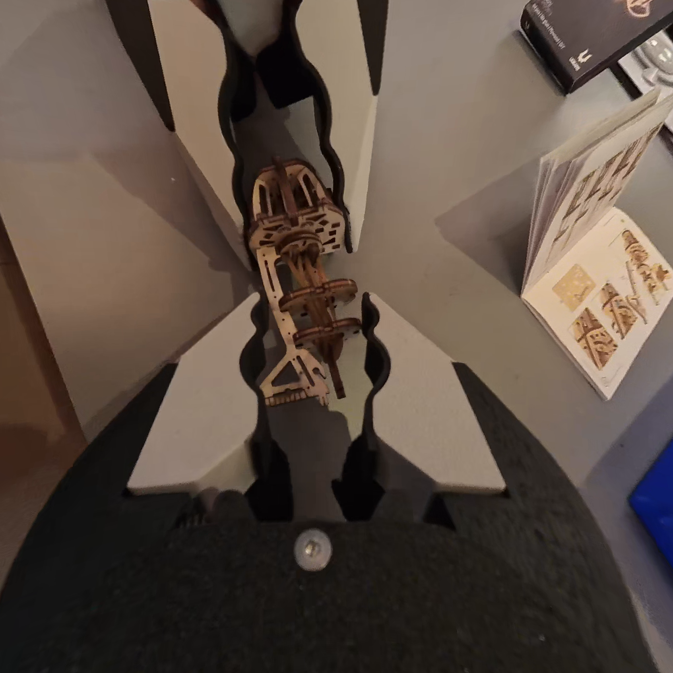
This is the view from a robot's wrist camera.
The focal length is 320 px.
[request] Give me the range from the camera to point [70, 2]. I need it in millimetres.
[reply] 173 millimetres
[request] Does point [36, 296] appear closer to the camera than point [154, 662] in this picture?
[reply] No
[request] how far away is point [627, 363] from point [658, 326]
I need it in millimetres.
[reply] 62 millimetres
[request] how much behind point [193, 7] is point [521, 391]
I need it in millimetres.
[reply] 100 millimetres
